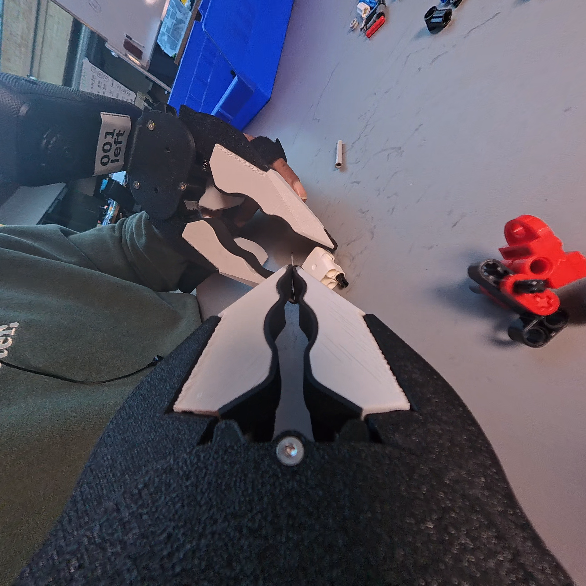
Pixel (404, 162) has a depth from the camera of 148 mm.
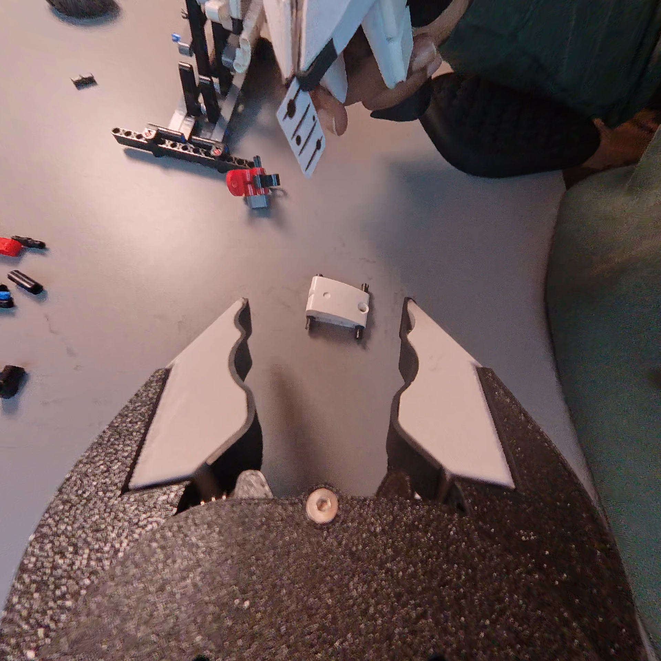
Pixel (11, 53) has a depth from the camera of 225 mm.
